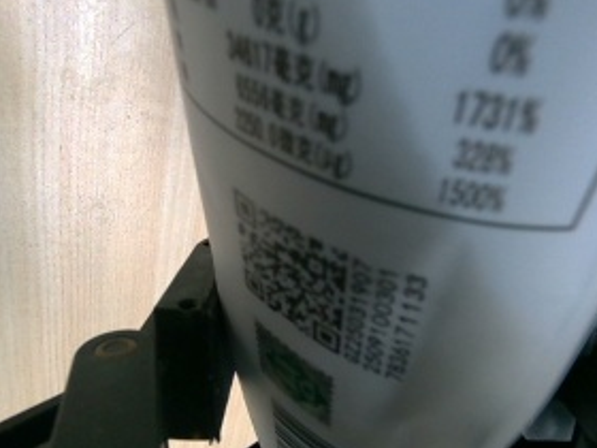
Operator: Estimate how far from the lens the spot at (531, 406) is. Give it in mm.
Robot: 68 millimeters
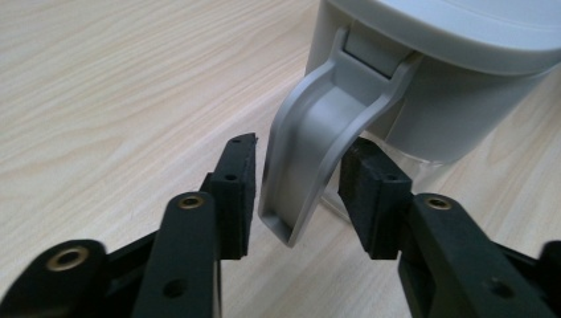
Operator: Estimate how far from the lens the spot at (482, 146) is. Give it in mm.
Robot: 197 millimeters
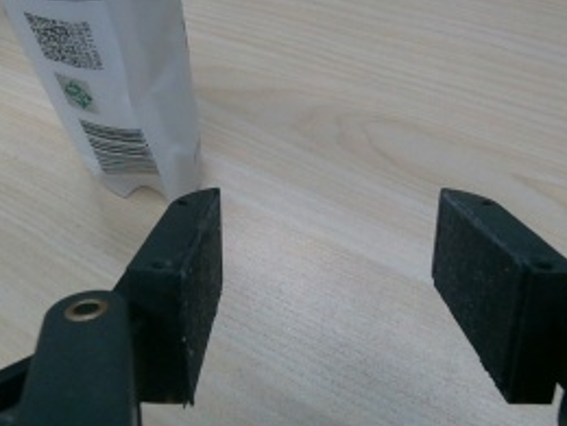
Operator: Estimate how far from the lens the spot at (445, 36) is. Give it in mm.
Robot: 269 millimeters
